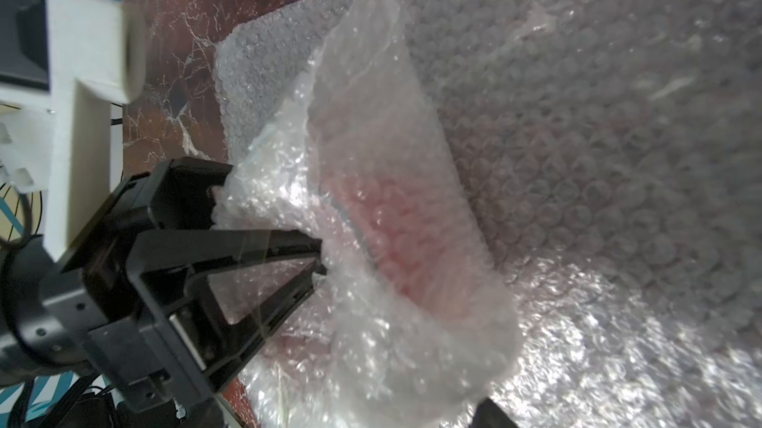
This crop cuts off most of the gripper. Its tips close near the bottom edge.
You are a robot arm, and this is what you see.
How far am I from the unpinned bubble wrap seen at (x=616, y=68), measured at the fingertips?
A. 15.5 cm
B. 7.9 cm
A
